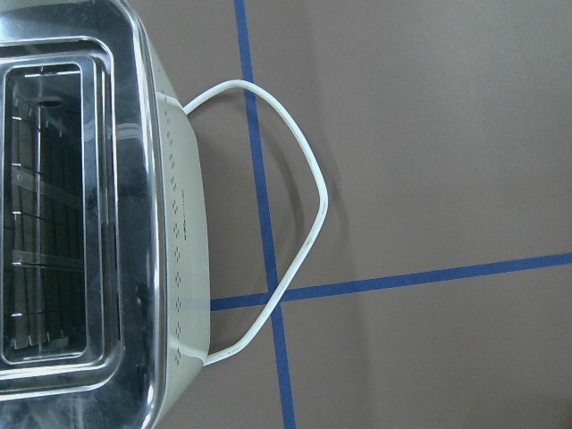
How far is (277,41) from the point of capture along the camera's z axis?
0.416m

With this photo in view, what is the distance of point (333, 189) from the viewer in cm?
39.4

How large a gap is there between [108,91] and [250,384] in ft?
0.876

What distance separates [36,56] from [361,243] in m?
0.285

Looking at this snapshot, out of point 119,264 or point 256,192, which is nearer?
point 119,264

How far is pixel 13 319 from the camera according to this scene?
8.37 inches

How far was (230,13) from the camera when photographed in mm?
420

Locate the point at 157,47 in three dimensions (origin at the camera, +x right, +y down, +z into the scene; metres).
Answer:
(-0.127, -0.167, 0.411)

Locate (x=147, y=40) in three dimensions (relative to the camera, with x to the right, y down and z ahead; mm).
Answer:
(-75, -95, 223)

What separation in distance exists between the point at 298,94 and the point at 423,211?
0.165m

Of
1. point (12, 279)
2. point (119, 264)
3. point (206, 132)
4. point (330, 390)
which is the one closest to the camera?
point (119, 264)

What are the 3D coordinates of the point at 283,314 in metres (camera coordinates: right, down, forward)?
(-0.002, 0.088, 0.374)

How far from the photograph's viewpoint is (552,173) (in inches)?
15.89

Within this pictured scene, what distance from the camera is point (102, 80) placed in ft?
0.694

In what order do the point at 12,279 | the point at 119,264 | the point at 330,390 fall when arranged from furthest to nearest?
the point at 330,390 → the point at 12,279 → the point at 119,264

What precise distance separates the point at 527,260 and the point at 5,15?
1.433 ft

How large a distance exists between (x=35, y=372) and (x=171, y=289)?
6.9 cm

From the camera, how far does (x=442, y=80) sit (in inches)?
16.36

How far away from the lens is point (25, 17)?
0.212 meters

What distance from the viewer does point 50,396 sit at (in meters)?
0.184

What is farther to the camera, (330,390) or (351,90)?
(351,90)

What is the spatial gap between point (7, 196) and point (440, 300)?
34.2 cm

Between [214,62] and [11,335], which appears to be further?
[214,62]
